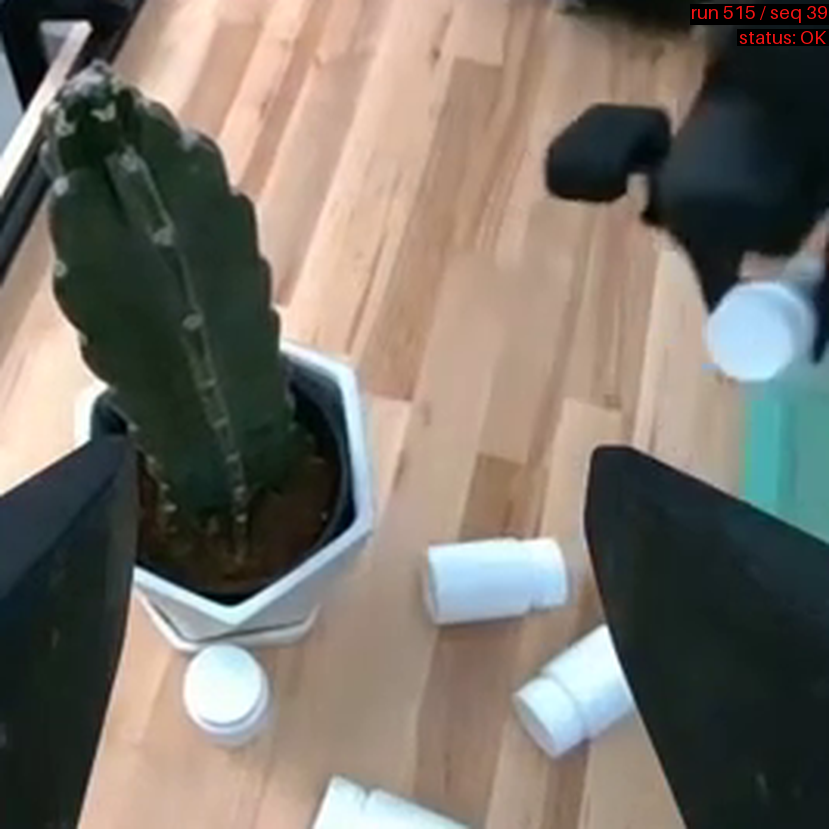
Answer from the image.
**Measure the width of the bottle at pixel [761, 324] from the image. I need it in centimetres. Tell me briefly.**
Maybe 4.4 cm.

